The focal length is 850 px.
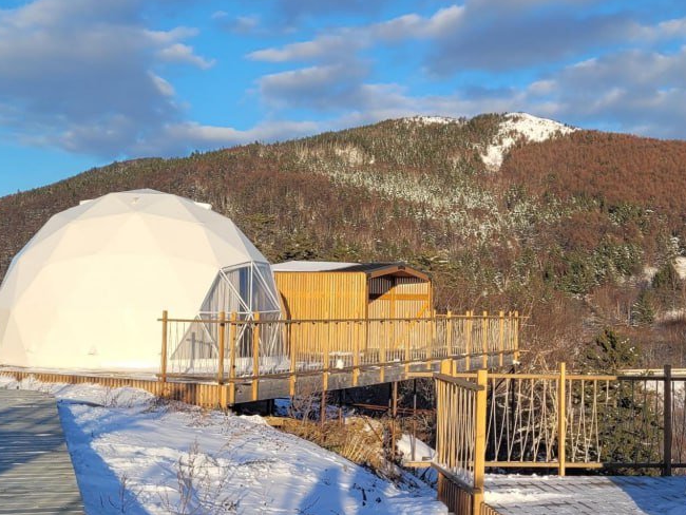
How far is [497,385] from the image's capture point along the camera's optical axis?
23.8 metres

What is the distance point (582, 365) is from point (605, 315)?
17830 mm

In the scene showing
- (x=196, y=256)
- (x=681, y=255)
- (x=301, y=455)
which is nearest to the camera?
(x=301, y=455)

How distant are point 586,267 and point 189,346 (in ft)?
147

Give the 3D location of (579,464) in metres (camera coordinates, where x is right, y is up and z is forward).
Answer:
(2.82, -2.48, 10.29)

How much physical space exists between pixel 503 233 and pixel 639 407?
4987 centimetres

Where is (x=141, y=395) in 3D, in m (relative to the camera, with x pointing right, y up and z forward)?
(-3.56, -2.43, 14.90)

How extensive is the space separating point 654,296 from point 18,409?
164 ft

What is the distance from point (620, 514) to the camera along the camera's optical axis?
8171 mm

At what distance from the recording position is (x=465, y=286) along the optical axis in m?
45.9

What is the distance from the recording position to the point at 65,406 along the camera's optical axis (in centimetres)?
1330

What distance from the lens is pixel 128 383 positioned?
15.7 metres

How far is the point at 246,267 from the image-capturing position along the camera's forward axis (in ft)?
69.9

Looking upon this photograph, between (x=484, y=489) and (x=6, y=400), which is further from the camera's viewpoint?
(x=6, y=400)

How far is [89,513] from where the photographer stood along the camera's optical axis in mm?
7129

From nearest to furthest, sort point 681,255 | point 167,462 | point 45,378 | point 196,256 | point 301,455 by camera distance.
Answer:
point 167,462
point 301,455
point 45,378
point 196,256
point 681,255

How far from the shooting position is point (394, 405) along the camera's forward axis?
20997 mm

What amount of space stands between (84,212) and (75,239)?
1.38m

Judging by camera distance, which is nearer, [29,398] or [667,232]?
[29,398]

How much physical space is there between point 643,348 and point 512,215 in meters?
36.5

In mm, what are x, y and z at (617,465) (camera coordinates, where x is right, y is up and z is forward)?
(3401, -2584, 10696)

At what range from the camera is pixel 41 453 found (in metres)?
9.09

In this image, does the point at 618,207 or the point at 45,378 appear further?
the point at 618,207
